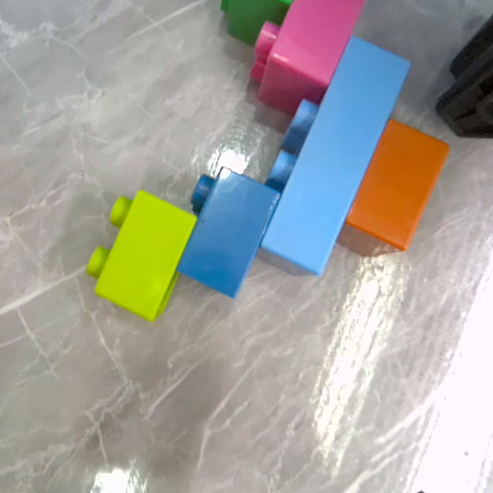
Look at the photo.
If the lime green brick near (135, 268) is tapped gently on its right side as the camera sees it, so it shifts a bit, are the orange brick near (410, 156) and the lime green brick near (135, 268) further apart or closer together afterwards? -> further apart
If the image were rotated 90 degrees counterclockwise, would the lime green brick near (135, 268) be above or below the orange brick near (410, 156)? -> below
